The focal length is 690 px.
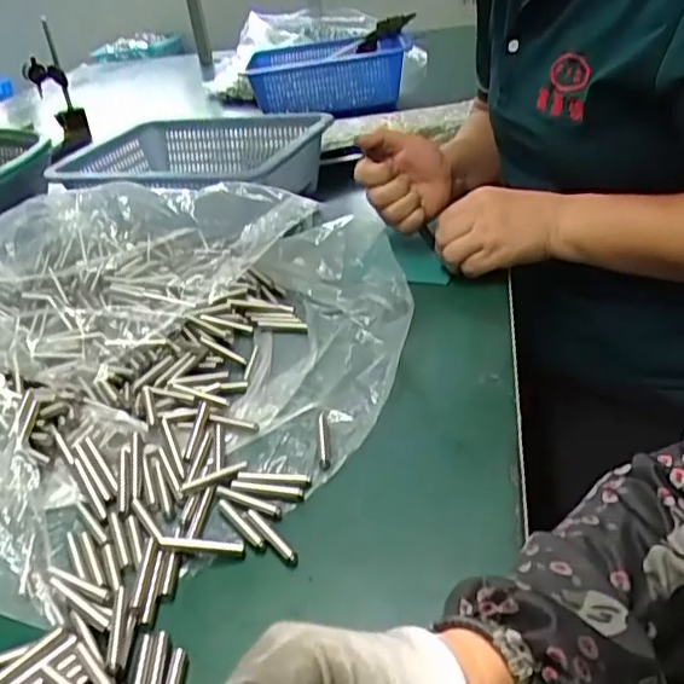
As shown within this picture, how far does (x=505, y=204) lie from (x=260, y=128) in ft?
1.373

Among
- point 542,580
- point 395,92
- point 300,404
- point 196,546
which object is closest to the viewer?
point 542,580

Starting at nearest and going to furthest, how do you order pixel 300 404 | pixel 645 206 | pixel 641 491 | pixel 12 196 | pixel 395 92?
pixel 641 491
pixel 300 404
pixel 645 206
pixel 12 196
pixel 395 92

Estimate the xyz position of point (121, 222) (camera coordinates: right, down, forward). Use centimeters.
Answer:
(-21.1, -11.4, 65.8)

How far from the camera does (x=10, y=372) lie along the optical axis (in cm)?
54.5

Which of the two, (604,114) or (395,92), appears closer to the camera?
(604,114)

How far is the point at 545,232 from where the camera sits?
0.610 metres

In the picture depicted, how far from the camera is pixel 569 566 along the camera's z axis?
0.908ft

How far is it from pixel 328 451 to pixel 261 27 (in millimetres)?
1409

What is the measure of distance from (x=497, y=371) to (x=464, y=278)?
0.483 ft

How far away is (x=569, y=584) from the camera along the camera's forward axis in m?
0.272

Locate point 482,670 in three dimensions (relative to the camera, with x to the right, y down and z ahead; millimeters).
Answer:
(50, 116, 243)

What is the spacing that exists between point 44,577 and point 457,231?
17.48 inches

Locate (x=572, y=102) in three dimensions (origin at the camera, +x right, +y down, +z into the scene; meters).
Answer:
(0.199, -0.207, 0.596)

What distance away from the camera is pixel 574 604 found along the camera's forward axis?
0.870 feet

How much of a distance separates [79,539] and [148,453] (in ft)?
0.240

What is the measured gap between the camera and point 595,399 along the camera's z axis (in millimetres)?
707

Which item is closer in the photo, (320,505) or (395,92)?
(320,505)

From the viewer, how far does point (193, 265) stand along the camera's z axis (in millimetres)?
654

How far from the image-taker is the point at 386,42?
132.9 centimetres

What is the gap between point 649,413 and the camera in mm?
704

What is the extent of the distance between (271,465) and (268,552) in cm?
7.6

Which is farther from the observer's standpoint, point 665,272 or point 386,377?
point 665,272
